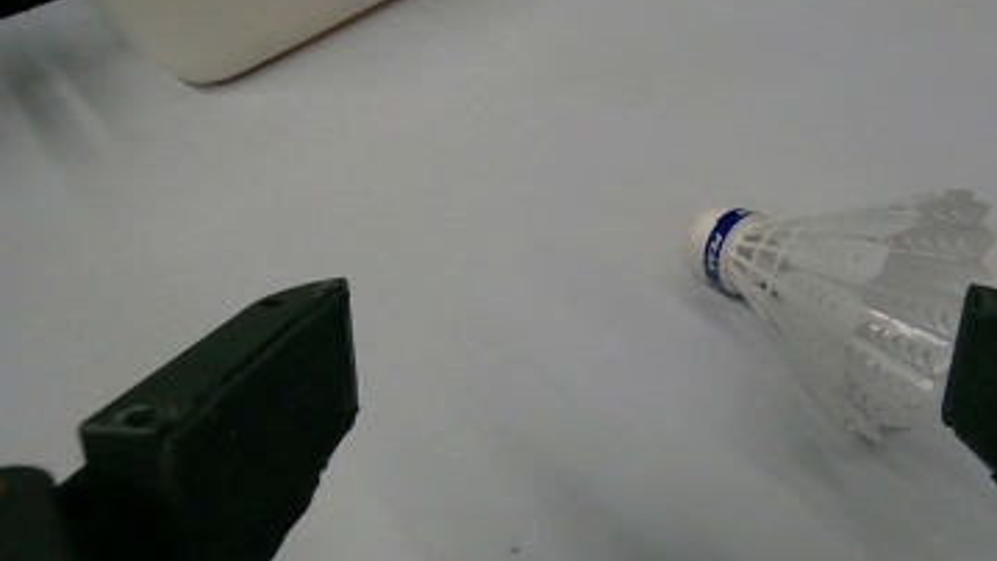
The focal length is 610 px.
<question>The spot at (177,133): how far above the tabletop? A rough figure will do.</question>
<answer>0 centimetres</answer>
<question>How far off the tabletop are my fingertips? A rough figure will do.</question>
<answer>7 centimetres</answer>
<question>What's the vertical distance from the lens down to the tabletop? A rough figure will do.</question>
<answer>15 centimetres</answer>
